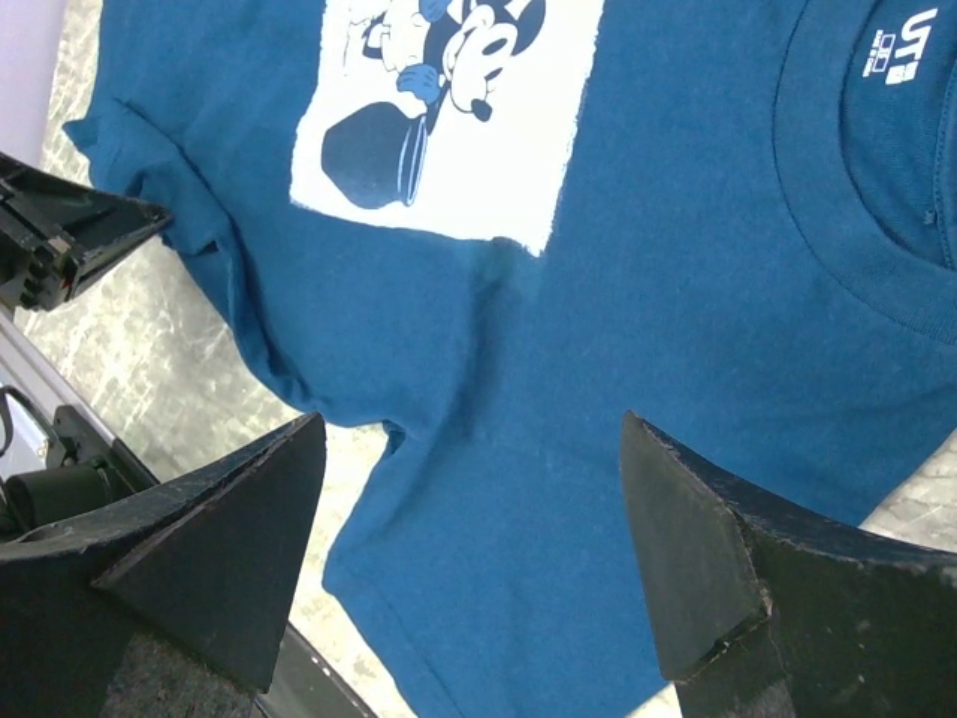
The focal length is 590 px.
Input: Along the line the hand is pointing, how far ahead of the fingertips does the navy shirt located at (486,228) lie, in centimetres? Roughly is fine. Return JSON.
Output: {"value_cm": 15}
